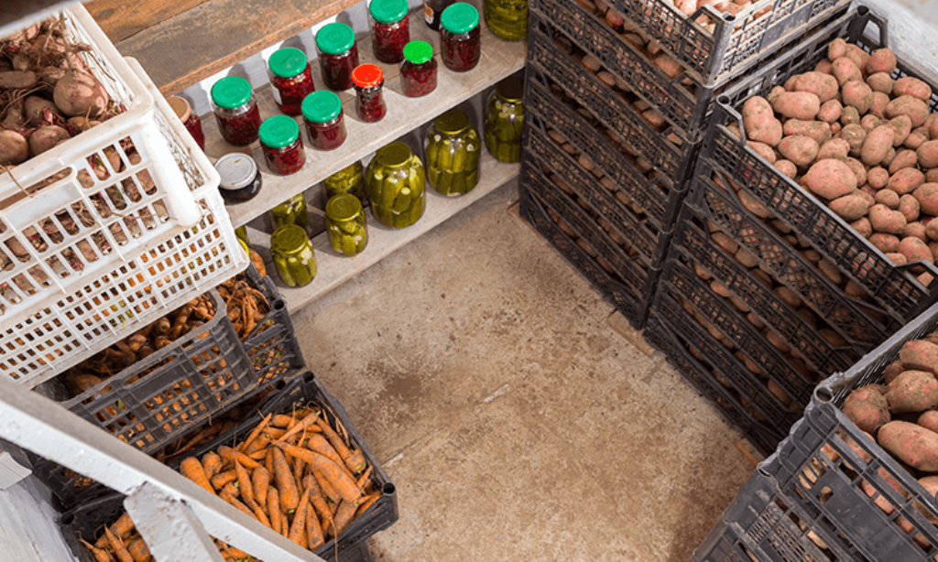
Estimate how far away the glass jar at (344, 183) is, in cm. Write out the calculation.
Endpoints: (322, 181), (364, 181)
True size: about 16.4 cm
Size in pixels = 364 - 322 = 42 px
Focal length: about 740 px
Distance from the camera = focal length * true size / size in pixels = 740 * 16.4 / 42 = 289.0 cm
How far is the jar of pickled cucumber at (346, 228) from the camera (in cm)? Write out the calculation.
Endpoints: (342, 193), (349, 256)
True size: about 24.7 cm
Size in pixels = sqrt((349 - 342)^2 + (256 - 193)^2) = 63 px
Distance from the camera = focal length * true size / size in pixels = 740 * 24.7 / 63 = 290.1 cm
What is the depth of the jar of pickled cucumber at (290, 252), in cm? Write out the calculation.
Endpoints: (284, 226), (303, 286)
True size: about 23.6 cm
Size in pixels = sqrt((303 - 284)^2 + (286 - 226)^2) = 63 px
Distance from the camera = focal length * true size / size in pixels = 740 * 23.6 / 63 = 277.2 cm
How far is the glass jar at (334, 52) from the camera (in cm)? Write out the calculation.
Endpoints: (331, 22), (344, 90)
True size: about 23.3 cm
Size in pixels = sqrt((344 - 331)^2 + (90 - 22)^2) = 69 px
Distance from the camera = focal length * true size / size in pixels = 740 * 23.3 / 69 = 249.9 cm
